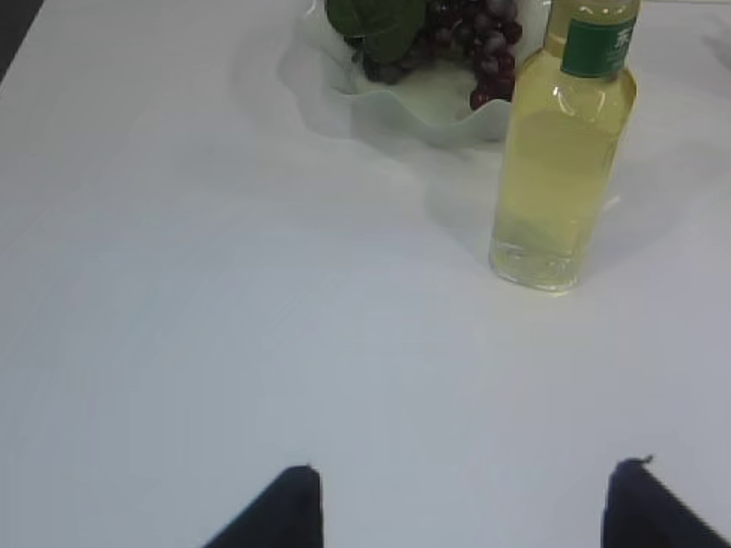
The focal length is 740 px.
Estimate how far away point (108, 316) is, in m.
0.419
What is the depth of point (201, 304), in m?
0.429
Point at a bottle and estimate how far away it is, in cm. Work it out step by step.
Position in the image: (575, 93)
Edges: (510, 121), (618, 143)
Size in pixels = sqrt((618 - 510)^2 + (143 - 121)^2) = 110 px
Real size ≈ 5.5 cm
Distance = focal length * real size / size in pixels = 740 * 5.5 / 110 = 37.0 cm
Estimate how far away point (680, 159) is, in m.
0.549
